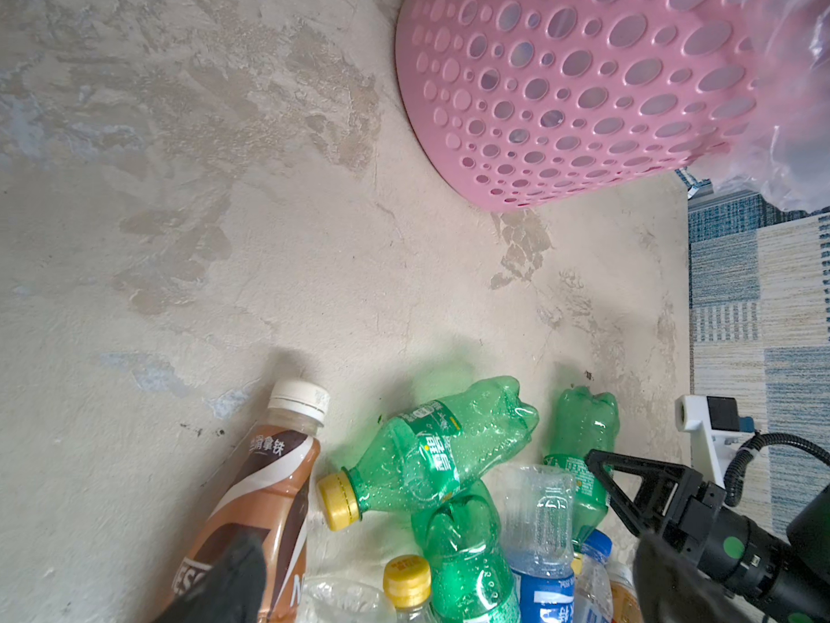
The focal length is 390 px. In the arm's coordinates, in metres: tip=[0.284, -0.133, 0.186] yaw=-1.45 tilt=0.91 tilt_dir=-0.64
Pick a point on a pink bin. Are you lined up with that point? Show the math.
Pink bin: at (576, 113)
Where the gripper would land if lowered vertically: (266, 471)
Gap right in the picture ≈ 0.135 m
Gap up in the picture ≈ 0.192 m
Picture right, in the arm's axes = (cos(yaw), sin(yaw)) = (cos(-1.45), sin(-1.45)) = (0.121, -0.993)
Picture up, in the arm's axes = (-sin(yaw), cos(yaw)) = (0.993, 0.121)
Move = gap right × picture right + gap up × picture up = 0.135 × (0.121, -0.993) + 0.192 × (0.993, 0.121) = (0.207, -0.111) m
Goal = tip + move = (0.284, -0.133) + (0.207, -0.111) = (0.491, -0.244) m
Distance to move = √(0.207² + (-0.111)²) = 0.235 m
Lined up (within 0.02 m)? 0.235 ≥ 0.02, so no
